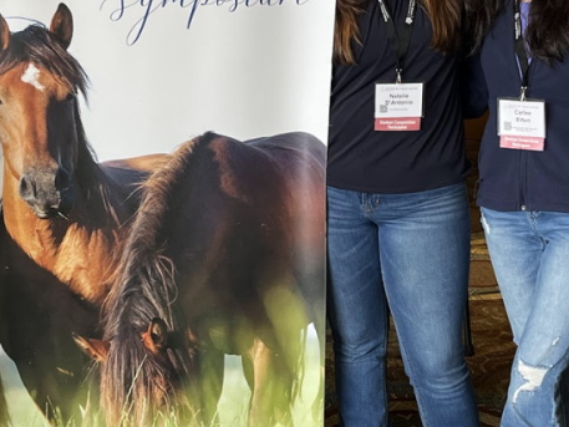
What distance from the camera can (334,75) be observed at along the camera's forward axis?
201cm

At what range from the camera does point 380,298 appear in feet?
7.18

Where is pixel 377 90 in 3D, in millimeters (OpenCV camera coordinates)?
(188, -251, 1979)

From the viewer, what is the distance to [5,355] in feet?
6.51

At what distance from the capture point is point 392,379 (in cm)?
309

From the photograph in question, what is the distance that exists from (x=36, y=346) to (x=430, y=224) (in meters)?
0.85

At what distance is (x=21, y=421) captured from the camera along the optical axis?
2028 mm

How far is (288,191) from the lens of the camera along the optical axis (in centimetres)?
207

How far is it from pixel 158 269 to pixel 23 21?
59cm

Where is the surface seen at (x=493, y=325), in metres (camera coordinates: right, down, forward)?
(0.71, 0.38, 3.49)

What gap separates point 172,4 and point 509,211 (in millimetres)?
777

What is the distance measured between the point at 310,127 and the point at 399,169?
0.20m

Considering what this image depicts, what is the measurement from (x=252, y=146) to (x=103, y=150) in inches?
12.3

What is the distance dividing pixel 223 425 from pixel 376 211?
0.58 meters

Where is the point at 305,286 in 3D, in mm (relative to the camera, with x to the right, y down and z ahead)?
(44, 157, 2147)

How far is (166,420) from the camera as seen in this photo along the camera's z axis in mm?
2114

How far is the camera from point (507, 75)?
191cm

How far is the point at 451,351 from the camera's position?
84.5 inches
